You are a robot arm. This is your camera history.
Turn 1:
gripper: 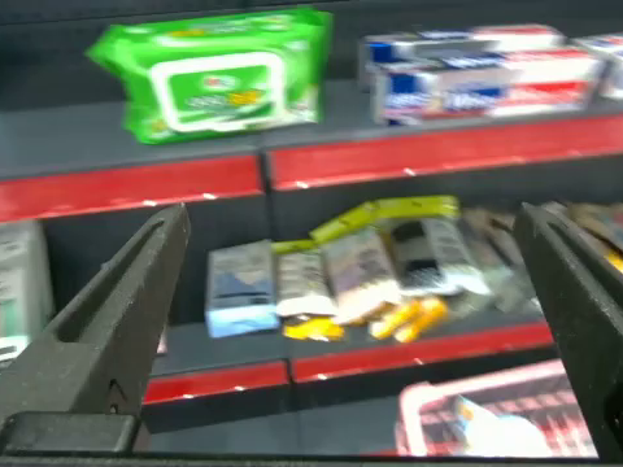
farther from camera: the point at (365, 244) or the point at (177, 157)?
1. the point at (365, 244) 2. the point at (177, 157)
1

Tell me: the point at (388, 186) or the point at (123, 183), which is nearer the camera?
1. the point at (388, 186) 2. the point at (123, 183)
2

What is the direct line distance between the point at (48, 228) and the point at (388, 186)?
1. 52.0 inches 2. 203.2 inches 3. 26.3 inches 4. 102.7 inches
3

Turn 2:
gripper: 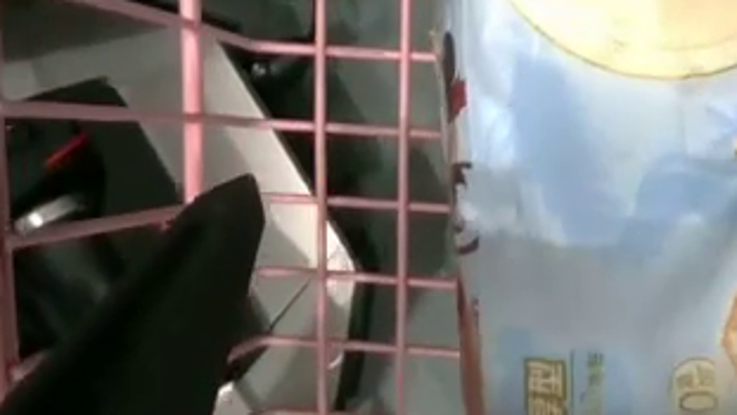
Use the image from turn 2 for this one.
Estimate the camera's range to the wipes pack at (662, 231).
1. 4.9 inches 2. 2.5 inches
1

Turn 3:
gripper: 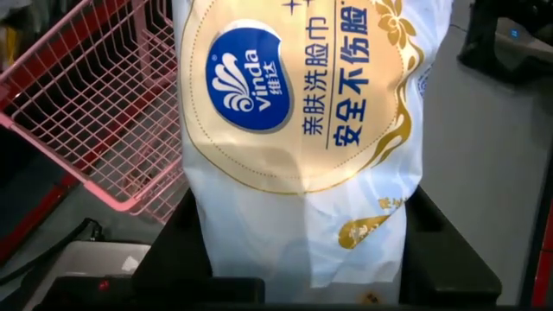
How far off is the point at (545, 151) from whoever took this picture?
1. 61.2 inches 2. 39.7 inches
1

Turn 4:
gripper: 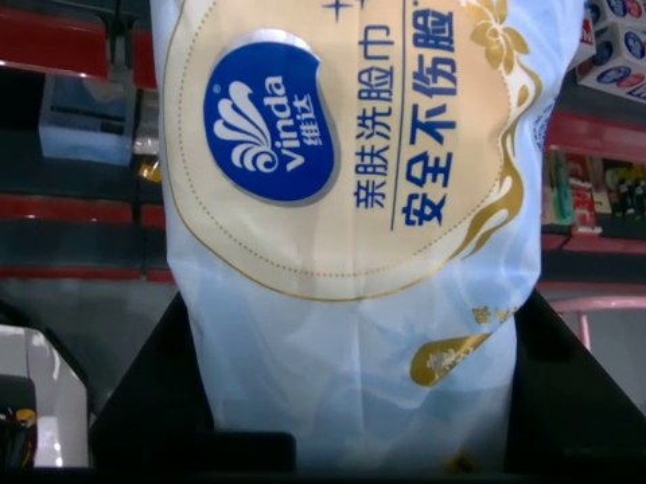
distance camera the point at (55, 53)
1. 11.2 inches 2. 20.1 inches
1

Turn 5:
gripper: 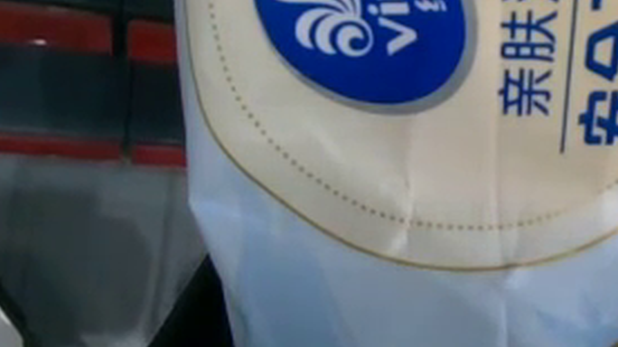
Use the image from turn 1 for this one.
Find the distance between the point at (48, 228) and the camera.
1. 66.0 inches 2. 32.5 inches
2

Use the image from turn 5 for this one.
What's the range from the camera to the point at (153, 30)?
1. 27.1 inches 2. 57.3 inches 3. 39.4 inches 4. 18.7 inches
1

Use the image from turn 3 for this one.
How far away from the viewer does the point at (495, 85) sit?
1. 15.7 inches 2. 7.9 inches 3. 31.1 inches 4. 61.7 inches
4

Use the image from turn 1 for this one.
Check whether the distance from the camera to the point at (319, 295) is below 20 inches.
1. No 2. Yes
1

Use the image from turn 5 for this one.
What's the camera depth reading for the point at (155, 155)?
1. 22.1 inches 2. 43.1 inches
2

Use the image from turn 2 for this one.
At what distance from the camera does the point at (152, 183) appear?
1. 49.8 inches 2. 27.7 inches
2

